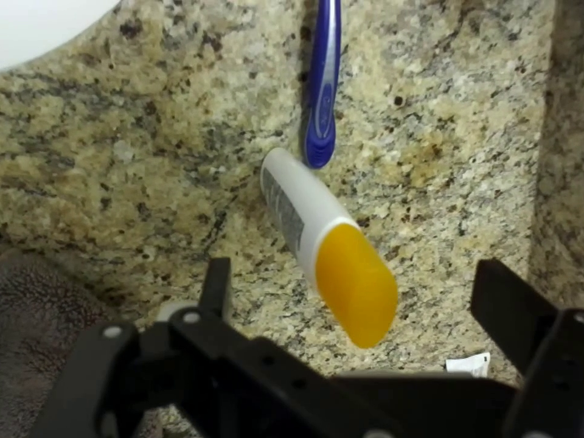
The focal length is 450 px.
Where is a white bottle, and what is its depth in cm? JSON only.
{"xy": [348, 274], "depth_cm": 15.0}
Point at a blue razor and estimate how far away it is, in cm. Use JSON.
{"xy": [323, 70], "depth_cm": 19.9}
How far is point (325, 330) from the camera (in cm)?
31.6
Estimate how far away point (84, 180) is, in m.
0.221
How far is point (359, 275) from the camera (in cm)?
14.7
